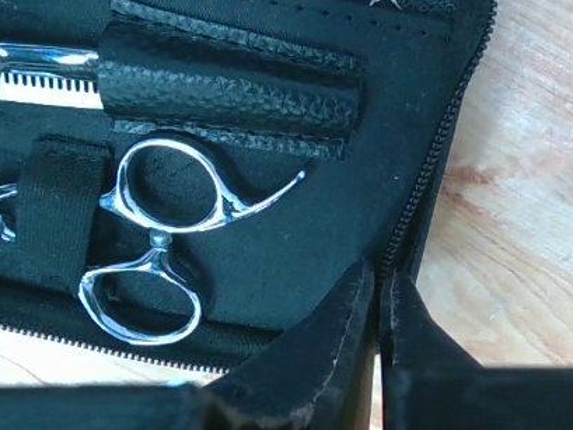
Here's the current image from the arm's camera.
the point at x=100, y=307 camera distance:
0.16 meters.
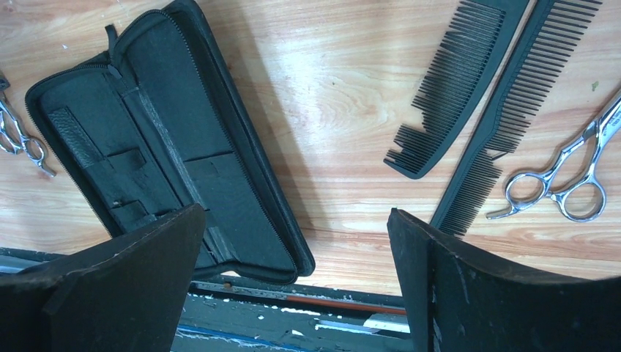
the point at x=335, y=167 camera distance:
0.24 meters.
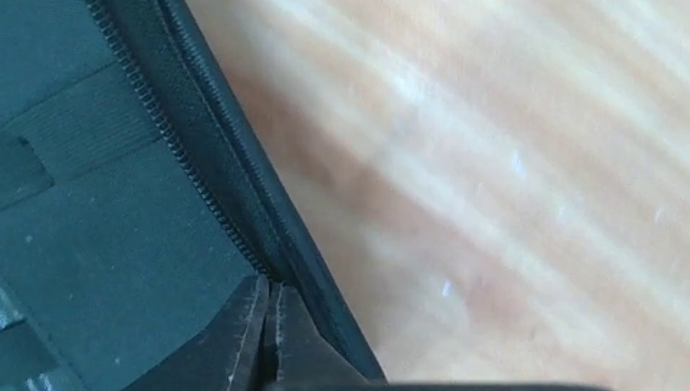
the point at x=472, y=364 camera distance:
0.19 meters.
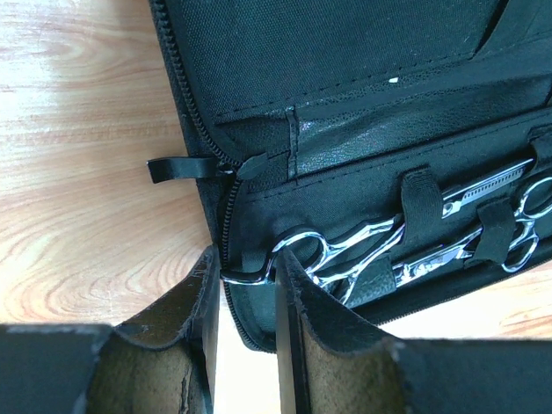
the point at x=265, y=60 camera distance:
0.11 meters.
